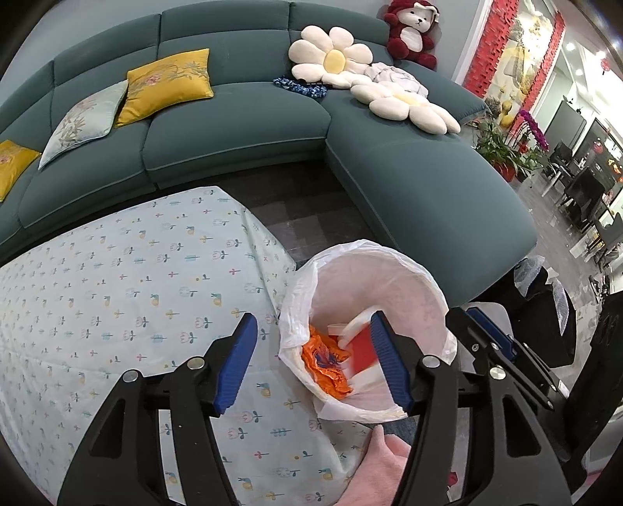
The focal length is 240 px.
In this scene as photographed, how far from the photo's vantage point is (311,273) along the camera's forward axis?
0.304 meters

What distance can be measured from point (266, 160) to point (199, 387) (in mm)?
904

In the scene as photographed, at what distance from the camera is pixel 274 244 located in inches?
21.02

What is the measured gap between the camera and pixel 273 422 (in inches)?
9.00

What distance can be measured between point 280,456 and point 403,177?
667mm

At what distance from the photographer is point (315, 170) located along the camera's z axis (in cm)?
118.7

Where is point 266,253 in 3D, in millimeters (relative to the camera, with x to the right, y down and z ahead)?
(-97, 1, 500)

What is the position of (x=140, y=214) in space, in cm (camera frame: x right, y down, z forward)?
(-32.8, -7.4, 36.7)

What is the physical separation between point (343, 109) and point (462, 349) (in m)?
0.917

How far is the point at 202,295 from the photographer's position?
30.6 cm

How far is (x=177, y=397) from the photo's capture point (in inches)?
2.31

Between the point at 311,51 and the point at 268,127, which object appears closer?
the point at 268,127

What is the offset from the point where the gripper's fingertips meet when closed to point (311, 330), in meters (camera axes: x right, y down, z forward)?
(-0.002, 0.108, 0.297)

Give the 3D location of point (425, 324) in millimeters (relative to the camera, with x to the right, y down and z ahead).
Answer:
(189, 119, 359)

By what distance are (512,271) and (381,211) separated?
0.570 m

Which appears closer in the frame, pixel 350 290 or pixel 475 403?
pixel 475 403

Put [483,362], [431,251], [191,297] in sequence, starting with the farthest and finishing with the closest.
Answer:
[431,251] → [191,297] → [483,362]

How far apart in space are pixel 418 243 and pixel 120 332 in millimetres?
631

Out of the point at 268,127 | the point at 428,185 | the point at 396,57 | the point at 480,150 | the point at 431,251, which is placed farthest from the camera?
the point at 480,150

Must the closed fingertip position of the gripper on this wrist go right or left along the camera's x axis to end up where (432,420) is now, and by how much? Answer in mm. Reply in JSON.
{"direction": "right", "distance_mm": 35}

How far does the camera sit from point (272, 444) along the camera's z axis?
8.35 inches

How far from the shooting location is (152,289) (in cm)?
29.5

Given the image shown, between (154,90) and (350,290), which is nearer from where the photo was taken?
(350,290)

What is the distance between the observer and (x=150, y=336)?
0.845 feet

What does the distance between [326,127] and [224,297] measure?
763 millimetres

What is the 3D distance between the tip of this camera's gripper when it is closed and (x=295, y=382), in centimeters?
18.0

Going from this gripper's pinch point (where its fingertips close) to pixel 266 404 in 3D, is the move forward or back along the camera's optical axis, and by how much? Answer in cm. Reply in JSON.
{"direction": "forward", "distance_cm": 11.0}
